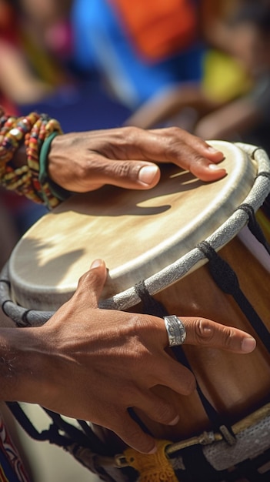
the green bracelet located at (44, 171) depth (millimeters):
1085
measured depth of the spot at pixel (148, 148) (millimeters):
1006
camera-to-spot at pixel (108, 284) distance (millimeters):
918
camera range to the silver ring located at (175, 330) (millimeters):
890
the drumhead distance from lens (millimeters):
970
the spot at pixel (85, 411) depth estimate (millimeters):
885
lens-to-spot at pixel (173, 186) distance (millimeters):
1001
